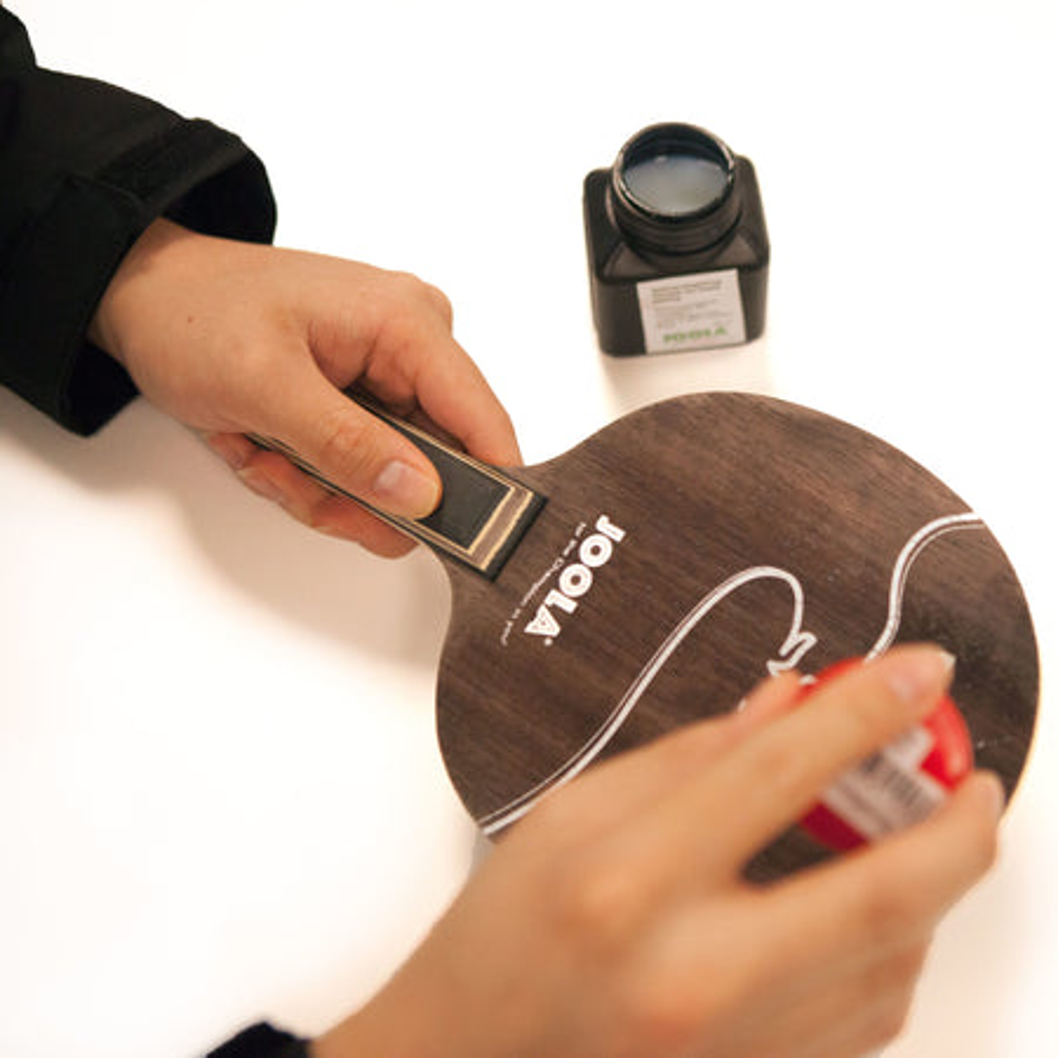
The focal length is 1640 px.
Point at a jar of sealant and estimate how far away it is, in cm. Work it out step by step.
Pixel: (675, 245)
Edge pixels: (673, 123), (675, 351)
Apparent size = √((675 - 673)² + (351 - 123)²) = 228 px
Physical size ≈ 6.3 cm
Distance = focal length · physical size / apparent size = 1640 · 6.3 / 228 = 45.3 cm
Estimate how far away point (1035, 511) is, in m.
0.471
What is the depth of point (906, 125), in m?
0.518
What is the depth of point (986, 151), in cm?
51.3
